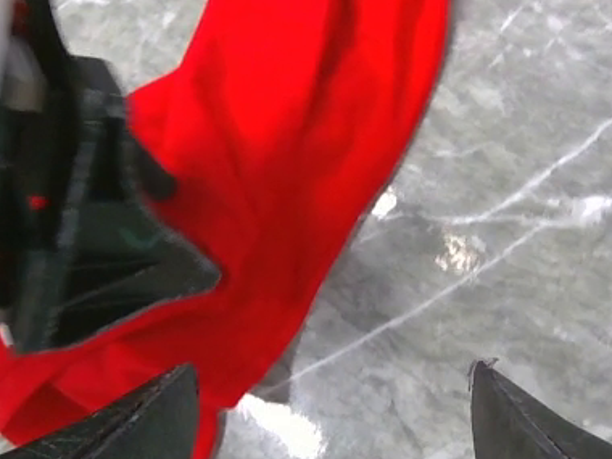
What lateral correction lines the TCP up with the red cloth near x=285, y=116? [meters] No need to be exact.
Estimate: 0.03 meters left.
Quick check: fingertips to the red cloth, along the approach axis, how far? [meters] No need to be exact.
About 0.19 meters along the axis.
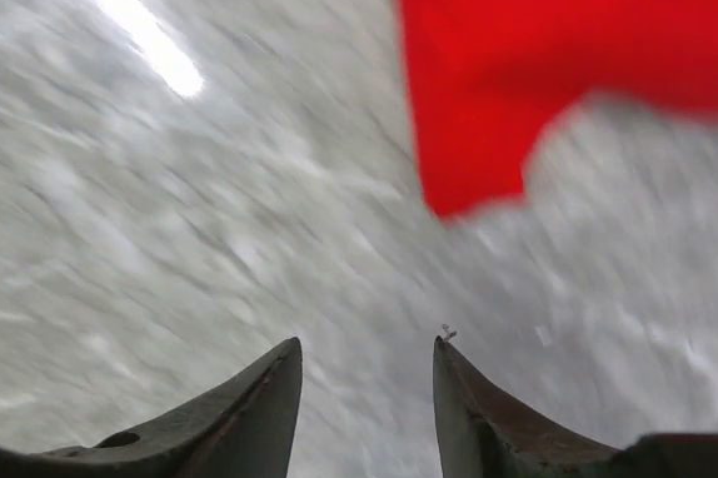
What lateral correction lines the TCP up with the red cloth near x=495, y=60? [meters] No need to be exact.
Estimate: 0.04 meters right.
Quick check: fingertips to the red cloth, along the approach axis, how far? [meters] No need to be exact.
About 0.07 meters along the axis.
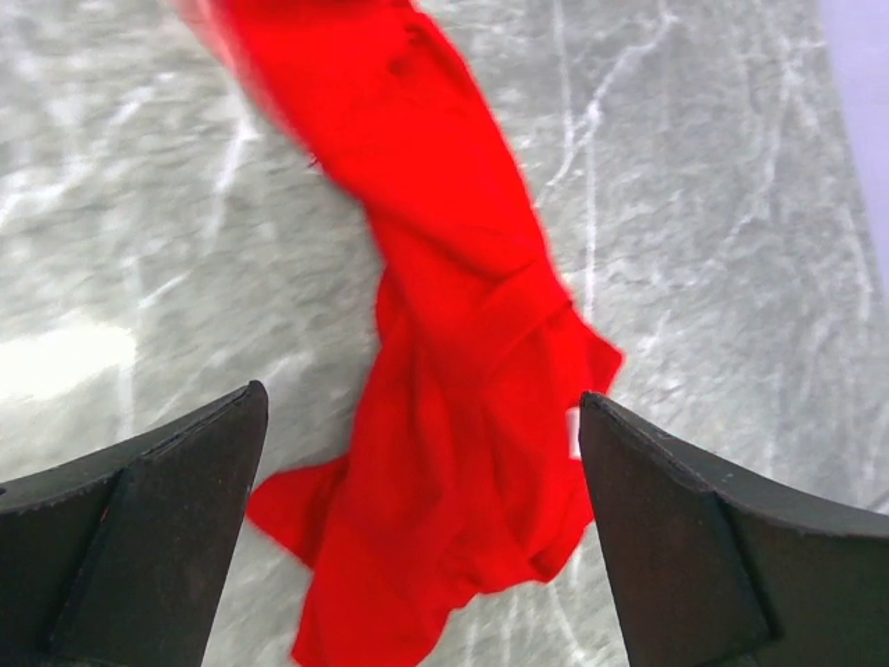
Quick check: fingertips to the red cloth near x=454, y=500, along the approach axis, how far? [meters] No need to be exact.
About 0.03 meters along the axis.
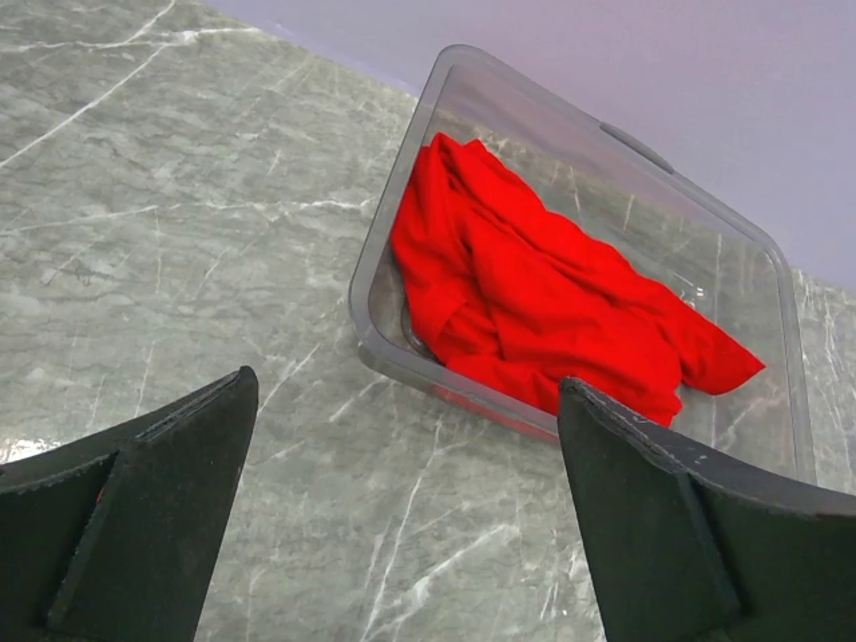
Quick check: fingertips to the red cloth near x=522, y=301, along the approach axis, how far? [meters] No need to be exact.
About 0.20 meters along the axis.
